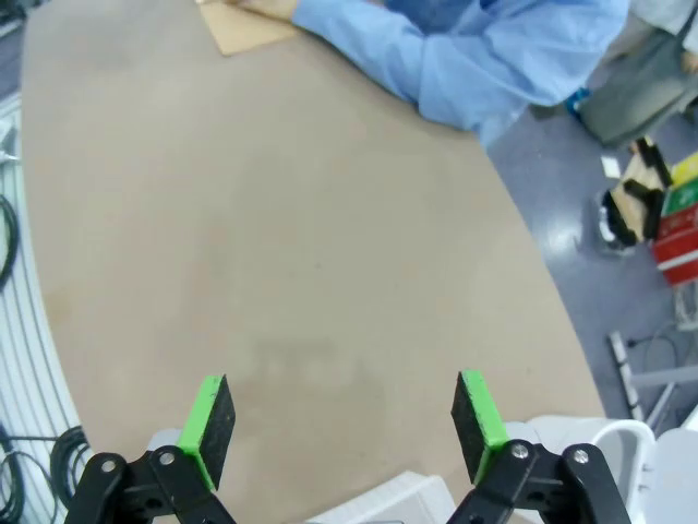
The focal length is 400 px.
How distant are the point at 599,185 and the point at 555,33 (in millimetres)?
1685

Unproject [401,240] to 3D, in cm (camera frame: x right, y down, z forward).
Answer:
(6.1, -3.6, 45.4)

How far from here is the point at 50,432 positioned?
0.439 meters

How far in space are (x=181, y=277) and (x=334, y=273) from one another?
0.166m

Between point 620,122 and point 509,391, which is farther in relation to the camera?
point 620,122

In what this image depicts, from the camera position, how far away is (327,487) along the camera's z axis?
376 millimetres

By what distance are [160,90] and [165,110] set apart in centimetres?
3.8

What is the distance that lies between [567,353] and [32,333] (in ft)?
2.553

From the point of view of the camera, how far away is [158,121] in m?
0.433

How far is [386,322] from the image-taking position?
1.406 feet

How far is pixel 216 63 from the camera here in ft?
1.529

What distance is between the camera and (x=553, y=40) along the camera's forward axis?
0.379m

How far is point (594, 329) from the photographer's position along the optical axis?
1515 millimetres

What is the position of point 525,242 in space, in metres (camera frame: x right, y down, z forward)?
(0.232, -0.038, 0.487)

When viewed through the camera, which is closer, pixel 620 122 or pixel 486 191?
pixel 486 191

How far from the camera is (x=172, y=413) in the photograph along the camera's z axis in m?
0.365

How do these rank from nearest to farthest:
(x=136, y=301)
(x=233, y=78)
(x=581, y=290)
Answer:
(x=136, y=301), (x=233, y=78), (x=581, y=290)

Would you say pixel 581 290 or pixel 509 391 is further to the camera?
pixel 581 290

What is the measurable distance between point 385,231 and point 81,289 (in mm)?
357

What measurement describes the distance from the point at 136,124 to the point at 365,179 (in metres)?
0.300

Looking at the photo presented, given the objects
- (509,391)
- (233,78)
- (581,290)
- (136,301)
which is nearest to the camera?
(136,301)

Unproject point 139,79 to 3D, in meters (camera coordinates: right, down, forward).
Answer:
(-0.286, -0.262, 0.442)

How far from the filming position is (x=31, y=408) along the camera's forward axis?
440 mm
